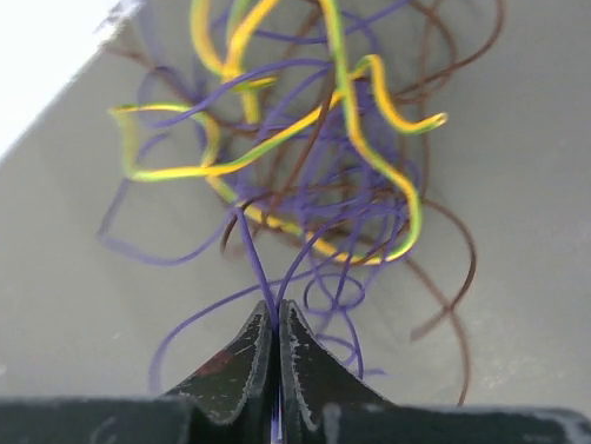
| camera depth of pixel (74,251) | 29.3 cm |
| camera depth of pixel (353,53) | 20.2 cm |
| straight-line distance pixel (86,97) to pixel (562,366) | 27.8 cm |
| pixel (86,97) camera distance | 26.8 cm |
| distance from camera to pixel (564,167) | 17.6 cm |
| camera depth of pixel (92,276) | 29.0 cm |
